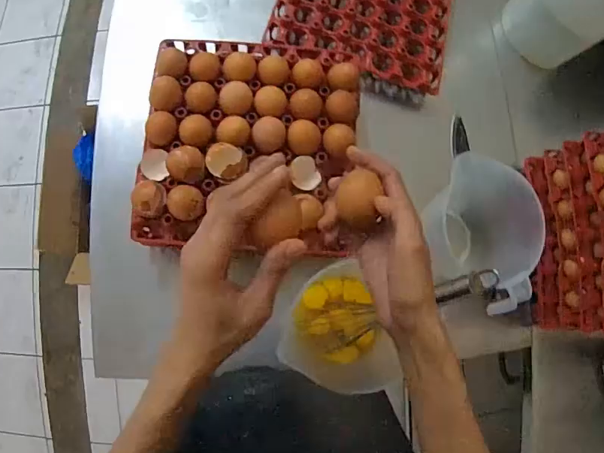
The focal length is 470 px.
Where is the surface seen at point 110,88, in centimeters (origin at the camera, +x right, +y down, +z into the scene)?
(-29.5, -20.8, 64.4)

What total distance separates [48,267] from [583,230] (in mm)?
1419

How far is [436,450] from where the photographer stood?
0.370 meters

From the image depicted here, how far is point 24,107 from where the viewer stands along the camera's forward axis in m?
1.386

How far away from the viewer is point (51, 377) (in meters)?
1.308

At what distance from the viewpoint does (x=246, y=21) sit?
685 mm

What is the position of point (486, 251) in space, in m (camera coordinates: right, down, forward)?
(0.279, 0.039, 0.666)

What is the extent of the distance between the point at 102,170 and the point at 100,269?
14.3 cm

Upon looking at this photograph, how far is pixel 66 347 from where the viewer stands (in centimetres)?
128.6

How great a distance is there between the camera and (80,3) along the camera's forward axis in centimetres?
138.2

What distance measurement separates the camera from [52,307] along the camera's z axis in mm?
1311

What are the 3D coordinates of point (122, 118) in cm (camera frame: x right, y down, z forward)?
(-26.7, -15.7, 63.7)

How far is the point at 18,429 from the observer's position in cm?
125.6

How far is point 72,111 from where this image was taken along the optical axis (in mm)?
1346
